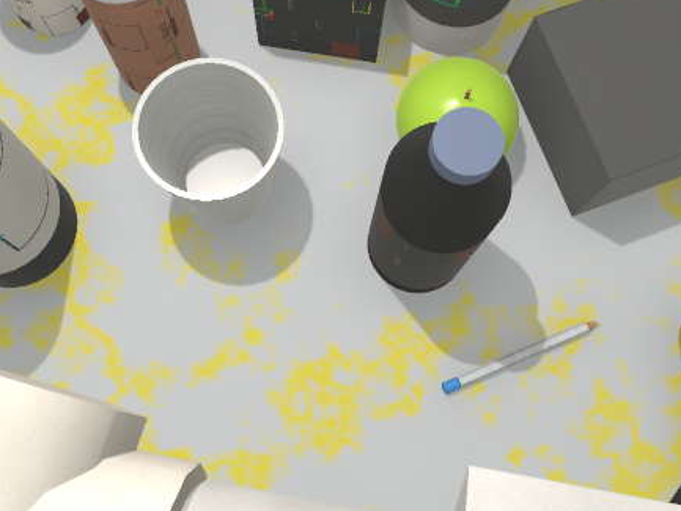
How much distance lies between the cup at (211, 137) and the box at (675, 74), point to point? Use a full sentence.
The real-world distance between the cup at (211, 137) and the box at (675, 74) is approximately 27.5cm.

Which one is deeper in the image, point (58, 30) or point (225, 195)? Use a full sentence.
Of point (225, 195) and point (58, 30), the more distant from the viewpoint is point (58, 30).

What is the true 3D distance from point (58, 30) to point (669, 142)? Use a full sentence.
As the crow flies, point (58, 30) to point (669, 142) is 37.8cm.

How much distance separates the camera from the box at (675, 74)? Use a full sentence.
From the viewpoint of this photo, the box at (675, 74) is 50.1cm away.

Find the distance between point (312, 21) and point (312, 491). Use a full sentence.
Measured in 3D, the distance from point (312, 21) to point (312, 491) is 27.8cm.

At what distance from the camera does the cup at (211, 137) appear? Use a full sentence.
The distance between the lens and the cup at (211, 137) is 55.5cm.

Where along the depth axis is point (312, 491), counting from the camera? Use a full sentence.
The estimated depth of point (312, 491) from the camera is 52.7cm.

